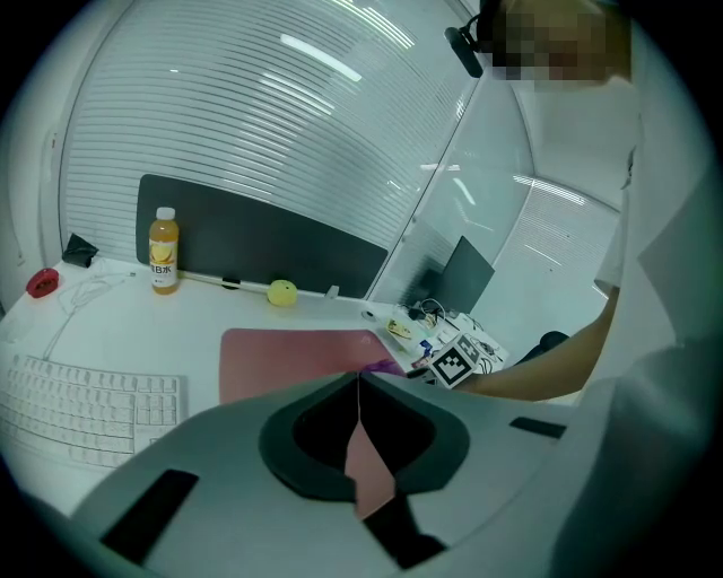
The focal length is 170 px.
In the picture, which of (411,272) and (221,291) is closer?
(221,291)

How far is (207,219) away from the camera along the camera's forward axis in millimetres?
320

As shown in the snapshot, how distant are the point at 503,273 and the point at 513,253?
212mm

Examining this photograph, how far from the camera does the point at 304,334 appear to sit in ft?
1.372

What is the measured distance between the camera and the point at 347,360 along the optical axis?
1.333ft

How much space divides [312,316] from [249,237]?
0.286 meters

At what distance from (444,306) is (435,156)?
2.385 feet

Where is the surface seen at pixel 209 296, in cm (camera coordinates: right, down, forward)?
(-38.0, 1.5, 35.6)

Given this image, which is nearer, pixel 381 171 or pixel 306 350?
pixel 306 350

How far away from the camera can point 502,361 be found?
0.888 m

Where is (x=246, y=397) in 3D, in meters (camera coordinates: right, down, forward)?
(-0.181, 0.175, 0.222)

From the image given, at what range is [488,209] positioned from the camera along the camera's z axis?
0.892m

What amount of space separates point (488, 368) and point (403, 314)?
0.554m

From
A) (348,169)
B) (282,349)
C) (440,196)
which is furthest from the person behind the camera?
(440,196)

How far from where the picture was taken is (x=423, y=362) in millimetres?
525

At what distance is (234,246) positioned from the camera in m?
0.391

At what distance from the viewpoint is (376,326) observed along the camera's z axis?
618mm

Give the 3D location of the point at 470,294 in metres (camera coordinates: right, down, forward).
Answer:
(0.703, 0.022, 0.957)

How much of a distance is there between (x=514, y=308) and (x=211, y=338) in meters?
1.895

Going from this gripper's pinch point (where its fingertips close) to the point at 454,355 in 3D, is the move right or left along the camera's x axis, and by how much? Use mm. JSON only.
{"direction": "right", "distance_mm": 161}

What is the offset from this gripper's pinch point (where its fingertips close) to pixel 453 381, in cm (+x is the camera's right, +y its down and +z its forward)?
(16.0, 10.7, 14.8)

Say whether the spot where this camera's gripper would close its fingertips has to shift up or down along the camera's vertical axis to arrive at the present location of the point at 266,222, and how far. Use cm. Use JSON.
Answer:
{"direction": "up", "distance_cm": 23.2}

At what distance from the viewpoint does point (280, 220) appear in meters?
0.414

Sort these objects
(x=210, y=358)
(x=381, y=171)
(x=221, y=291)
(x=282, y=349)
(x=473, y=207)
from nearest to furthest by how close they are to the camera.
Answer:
(x=210, y=358) → (x=282, y=349) → (x=221, y=291) → (x=381, y=171) → (x=473, y=207)

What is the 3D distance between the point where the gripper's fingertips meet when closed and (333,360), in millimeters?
307

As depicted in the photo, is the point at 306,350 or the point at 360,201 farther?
the point at 360,201

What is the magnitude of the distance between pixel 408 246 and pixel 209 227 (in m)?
0.720
